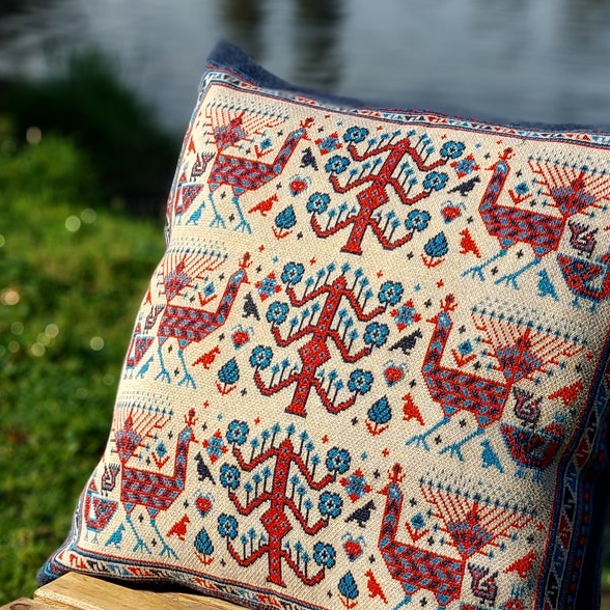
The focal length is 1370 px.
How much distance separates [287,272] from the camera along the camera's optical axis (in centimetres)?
236

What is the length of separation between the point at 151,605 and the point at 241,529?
9.3 inches

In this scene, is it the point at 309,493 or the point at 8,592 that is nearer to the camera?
the point at 309,493

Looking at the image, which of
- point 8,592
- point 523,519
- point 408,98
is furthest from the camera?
point 408,98

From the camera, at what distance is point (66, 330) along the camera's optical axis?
18.3 ft

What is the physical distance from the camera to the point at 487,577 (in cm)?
213

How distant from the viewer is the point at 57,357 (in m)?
5.36

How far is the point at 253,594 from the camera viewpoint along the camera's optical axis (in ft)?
7.68

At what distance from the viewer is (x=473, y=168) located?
228 cm

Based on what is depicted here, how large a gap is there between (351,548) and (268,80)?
936 millimetres

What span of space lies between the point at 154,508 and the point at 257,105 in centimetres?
75

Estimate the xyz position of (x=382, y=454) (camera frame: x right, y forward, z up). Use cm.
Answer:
(13, 222, -24)

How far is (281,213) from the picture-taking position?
2.40 metres

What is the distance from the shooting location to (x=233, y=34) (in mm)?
16851

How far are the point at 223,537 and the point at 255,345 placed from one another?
0.33 metres

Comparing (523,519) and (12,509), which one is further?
(12,509)

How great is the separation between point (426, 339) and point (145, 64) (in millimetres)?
12727

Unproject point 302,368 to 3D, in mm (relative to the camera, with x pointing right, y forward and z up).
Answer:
(-3, 2309, -108)

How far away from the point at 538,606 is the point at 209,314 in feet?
2.49

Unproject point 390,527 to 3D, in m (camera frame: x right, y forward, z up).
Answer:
(0.14, 2.20, -0.36)

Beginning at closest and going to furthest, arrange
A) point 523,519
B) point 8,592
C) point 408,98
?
point 523,519
point 8,592
point 408,98

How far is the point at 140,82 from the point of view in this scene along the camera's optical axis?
43.3 feet
